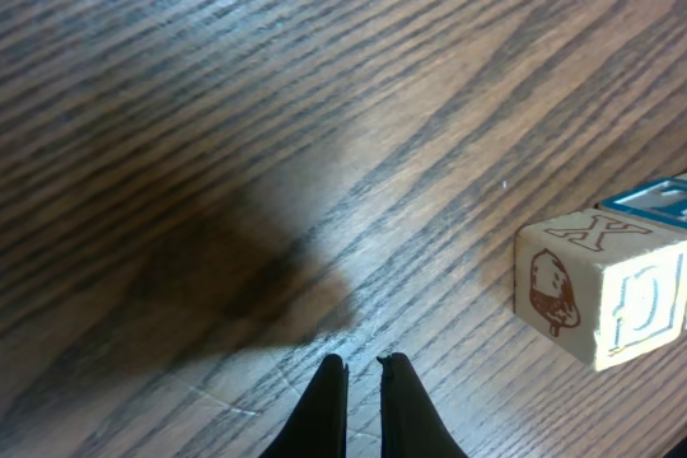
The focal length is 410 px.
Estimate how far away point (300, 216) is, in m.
0.095
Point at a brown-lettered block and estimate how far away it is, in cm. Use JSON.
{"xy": [602, 266], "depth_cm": 9.3}
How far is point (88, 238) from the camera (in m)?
0.082
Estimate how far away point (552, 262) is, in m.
0.107
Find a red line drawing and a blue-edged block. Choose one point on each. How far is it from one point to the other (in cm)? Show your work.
Red line drawing: at (551, 284), depth ≈ 10.9 cm
Blue-edged block: at (686, 204), depth ≈ 11.2 cm
Offset in the image plane ≈ 4.5 cm
Depth offset = 11.2 - 10.9 = 0.3 cm
Straight-line distance = √(offset in the image plane² + depth offset²) = √(4.5² + 0.3²) = 4.5 cm
